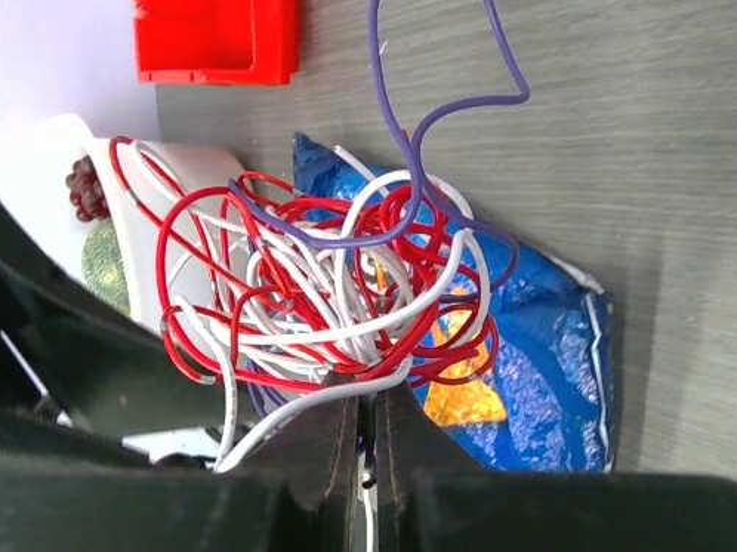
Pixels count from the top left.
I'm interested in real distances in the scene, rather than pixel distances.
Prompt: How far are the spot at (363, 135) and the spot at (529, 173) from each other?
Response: 5.9 inches.

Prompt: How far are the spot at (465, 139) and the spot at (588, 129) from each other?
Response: 3.3 inches.

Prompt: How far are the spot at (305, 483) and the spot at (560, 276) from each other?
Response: 10.2 inches.

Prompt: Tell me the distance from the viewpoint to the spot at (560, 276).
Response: 12.0 inches.

